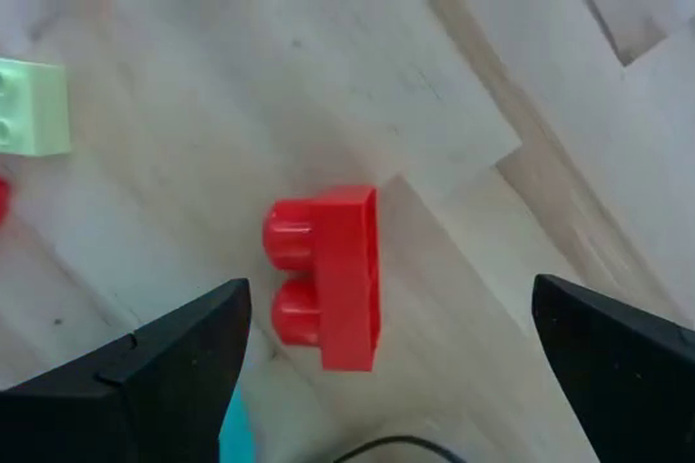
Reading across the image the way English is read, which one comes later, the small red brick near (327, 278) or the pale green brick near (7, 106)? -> the small red brick
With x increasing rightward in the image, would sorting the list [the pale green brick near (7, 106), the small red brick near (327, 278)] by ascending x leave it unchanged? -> yes
